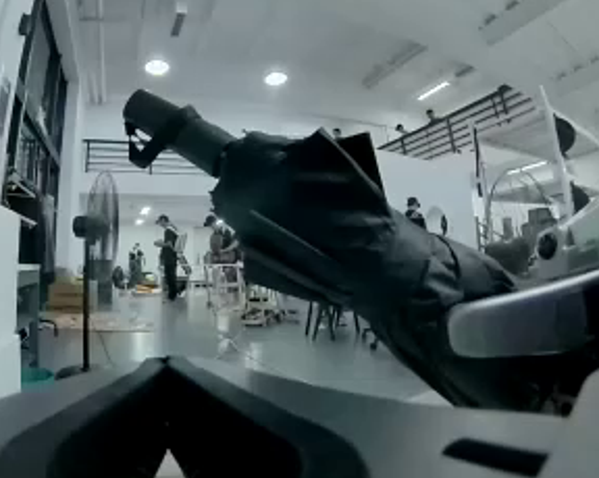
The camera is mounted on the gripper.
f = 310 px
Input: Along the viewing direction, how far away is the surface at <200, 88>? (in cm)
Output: Roughly 509.4 centimeters.
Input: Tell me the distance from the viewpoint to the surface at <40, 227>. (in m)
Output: 1.761 meters.
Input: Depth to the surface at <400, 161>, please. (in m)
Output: Looks like 6.668 meters.
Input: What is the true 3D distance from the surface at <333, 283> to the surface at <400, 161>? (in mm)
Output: It comes to 6985 millimeters.
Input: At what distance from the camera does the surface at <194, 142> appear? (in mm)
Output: Its depth is about 183 millimeters.
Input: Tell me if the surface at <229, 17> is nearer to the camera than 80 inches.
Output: Nope
